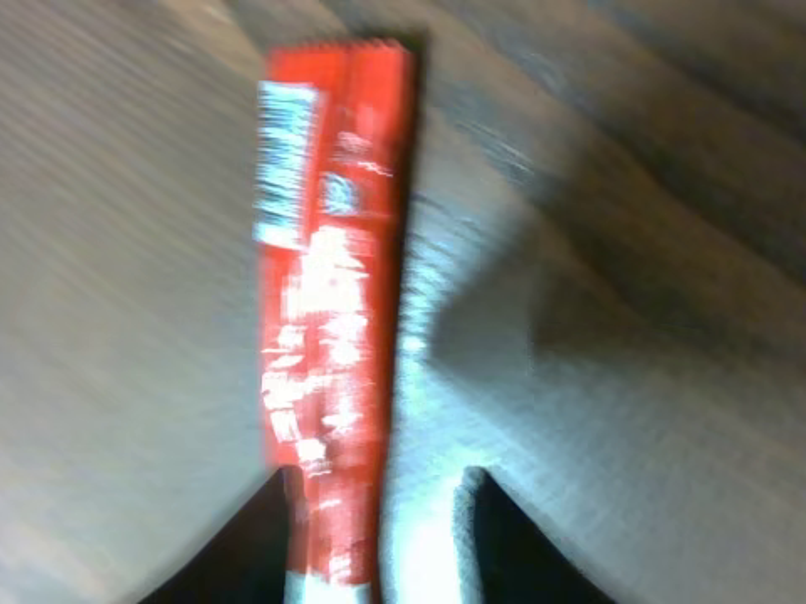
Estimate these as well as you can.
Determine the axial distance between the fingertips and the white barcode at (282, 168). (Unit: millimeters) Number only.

43

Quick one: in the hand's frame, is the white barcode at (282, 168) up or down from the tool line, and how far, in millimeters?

47 up

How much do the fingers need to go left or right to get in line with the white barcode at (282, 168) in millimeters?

19 left

